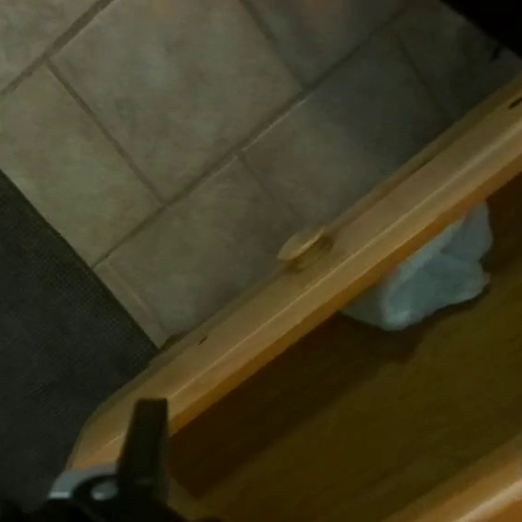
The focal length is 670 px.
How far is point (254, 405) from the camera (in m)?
0.620
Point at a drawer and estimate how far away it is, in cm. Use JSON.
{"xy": [342, 420], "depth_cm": 62.2}
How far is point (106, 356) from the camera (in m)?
1.326
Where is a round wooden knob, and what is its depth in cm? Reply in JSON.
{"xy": [309, 244], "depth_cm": 49.1}
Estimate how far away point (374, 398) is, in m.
0.614
